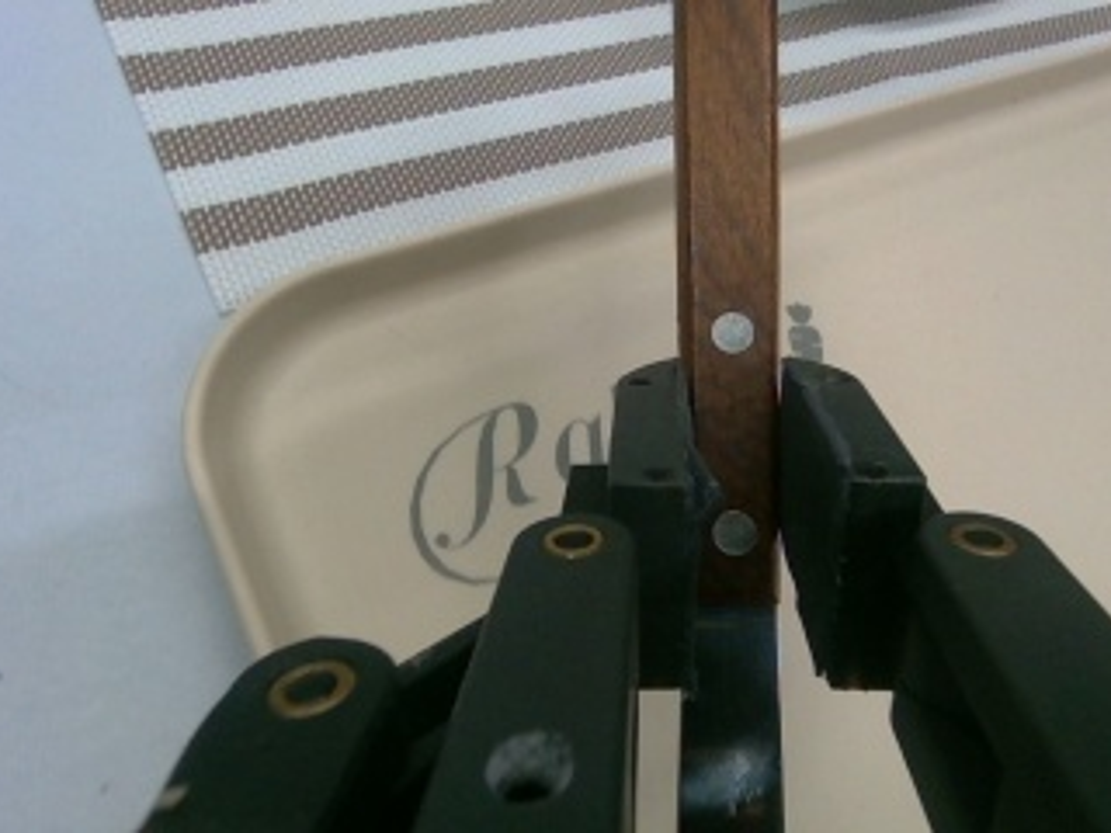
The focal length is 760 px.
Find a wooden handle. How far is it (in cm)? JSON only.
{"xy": [741, 268], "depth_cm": 9.7}
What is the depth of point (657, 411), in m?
0.091
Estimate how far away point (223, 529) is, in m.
0.120
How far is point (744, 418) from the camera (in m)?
0.097
